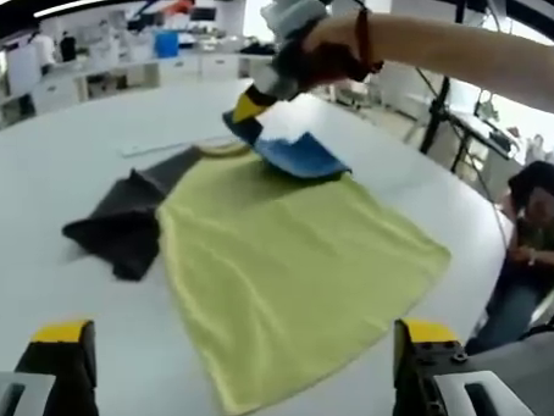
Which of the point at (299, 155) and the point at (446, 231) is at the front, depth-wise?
the point at (446, 231)
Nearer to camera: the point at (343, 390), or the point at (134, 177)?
the point at (343, 390)
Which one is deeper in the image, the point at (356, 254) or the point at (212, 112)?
the point at (212, 112)
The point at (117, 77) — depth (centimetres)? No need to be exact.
351cm
